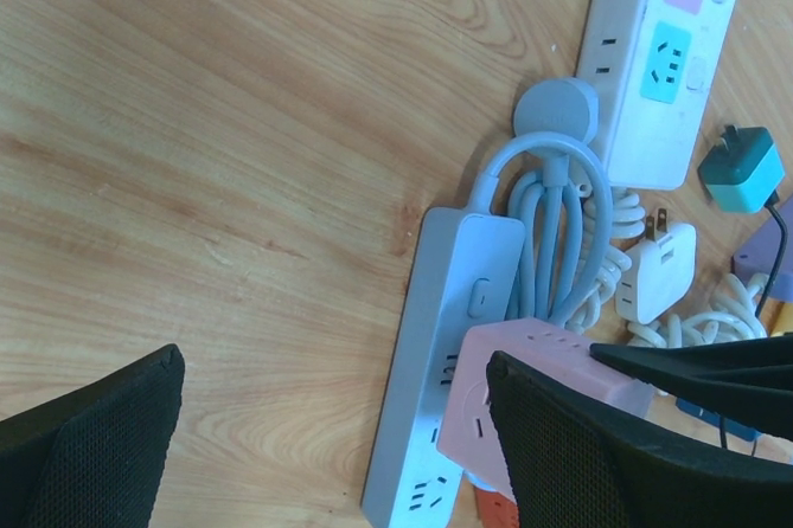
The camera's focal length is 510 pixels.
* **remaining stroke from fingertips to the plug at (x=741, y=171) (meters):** 0.196
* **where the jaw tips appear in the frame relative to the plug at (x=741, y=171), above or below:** below
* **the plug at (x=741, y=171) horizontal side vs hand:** right
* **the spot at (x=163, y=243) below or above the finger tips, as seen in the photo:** above
